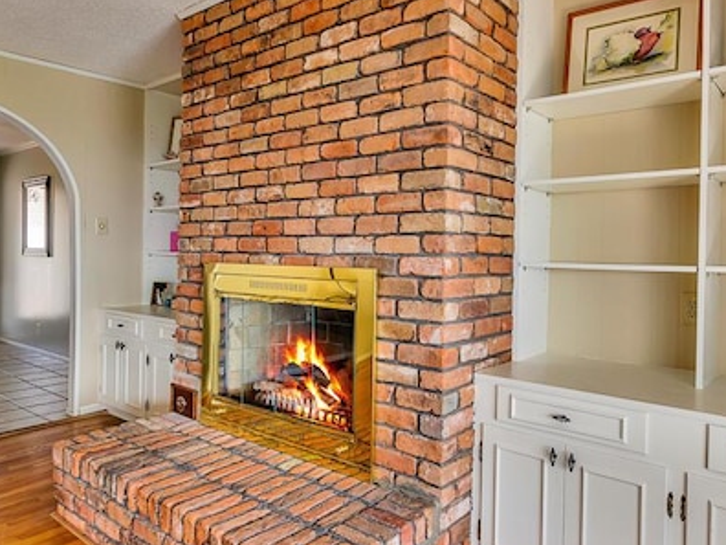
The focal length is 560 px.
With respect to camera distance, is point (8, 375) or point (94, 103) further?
point (8, 375)

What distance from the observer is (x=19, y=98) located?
12.3 ft

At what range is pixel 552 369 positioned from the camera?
217 centimetres

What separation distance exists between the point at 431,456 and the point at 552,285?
3.23 ft

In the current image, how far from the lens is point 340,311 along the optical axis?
7.53ft

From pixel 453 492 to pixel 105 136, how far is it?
354cm

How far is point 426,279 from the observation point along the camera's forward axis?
1.97 metres

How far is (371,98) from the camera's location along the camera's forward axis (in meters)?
2.12

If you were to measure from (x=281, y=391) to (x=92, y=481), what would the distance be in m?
0.80

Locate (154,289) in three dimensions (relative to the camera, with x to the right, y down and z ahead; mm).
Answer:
(-1565, 119, 4381)

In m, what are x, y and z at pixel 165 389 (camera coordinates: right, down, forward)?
(-1.19, 0.71, 3.54)

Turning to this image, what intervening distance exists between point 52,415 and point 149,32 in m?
2.69

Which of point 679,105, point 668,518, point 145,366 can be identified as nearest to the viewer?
point 668,518

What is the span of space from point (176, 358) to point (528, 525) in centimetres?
196

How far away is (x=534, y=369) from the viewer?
85.0 inches

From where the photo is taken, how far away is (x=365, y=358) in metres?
2.16

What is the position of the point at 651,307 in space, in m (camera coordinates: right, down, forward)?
(1.18, 0.14, 2.22)

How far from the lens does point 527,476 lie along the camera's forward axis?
6.46 feet

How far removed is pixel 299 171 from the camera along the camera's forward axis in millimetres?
2382

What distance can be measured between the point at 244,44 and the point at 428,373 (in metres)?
1.77

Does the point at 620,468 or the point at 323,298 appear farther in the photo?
the point at 323,298

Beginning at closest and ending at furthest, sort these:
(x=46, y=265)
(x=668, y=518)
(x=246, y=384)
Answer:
(x=668, y=518) < (x=246, y=384) < (x=46, y=265)

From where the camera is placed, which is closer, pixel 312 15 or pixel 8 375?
pixel 312 15
